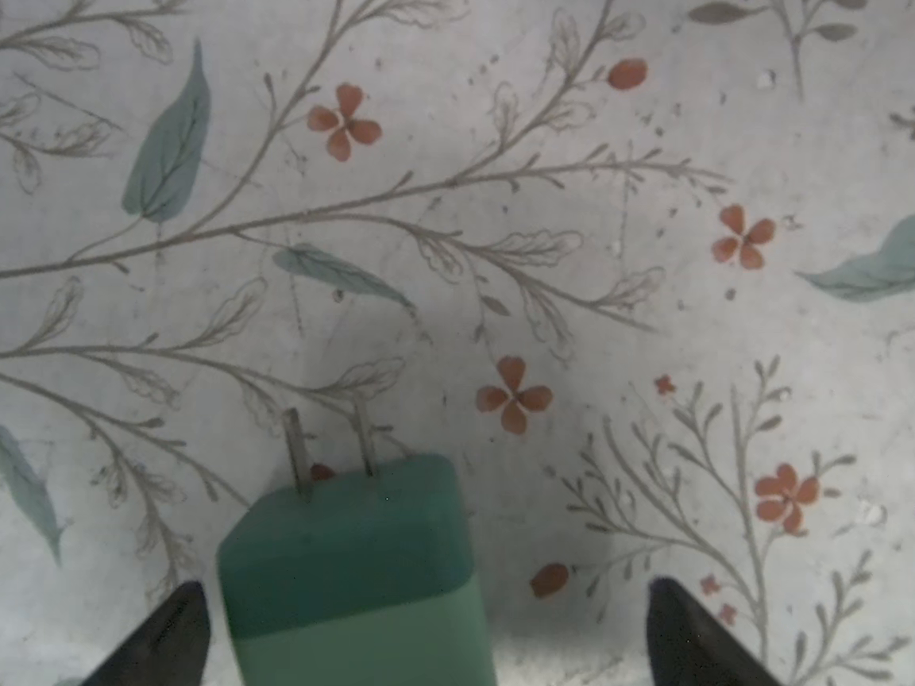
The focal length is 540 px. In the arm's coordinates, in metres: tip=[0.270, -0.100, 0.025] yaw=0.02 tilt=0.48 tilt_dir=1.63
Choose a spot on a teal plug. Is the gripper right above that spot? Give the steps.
Teal plug: at (348, 576)
Spot straight below the gripper: (421, 615)
Offset right in the picture ≈ -0.011 m
Offset up in the picture ≈ 0.010 m
Picture right, in the arm's axes = (cos(yaw), sin(yaw)) = (cos(0.02), sin(0.02)) = (1.000, 0.020)
Picture up, in the arm's axes = (-sin(yaw), cos(yaw)) = (-0.020, 1.000)
Move = offset right · picture right + offset up · picture up = -0.011 · (1.000, 0.020) + 0.010 · (-0.020, 1.000) = (-0.011, 0.010) m
New position = tip + move = (0.270, -0.100) + (-0.011, 0.010) = (0.259, -0.090) m
Length of the move = √((-0.011)² + 0.010²) = 0.015 m
Lined up (within 0.02 m)? 0.015 < 0.02, so yes
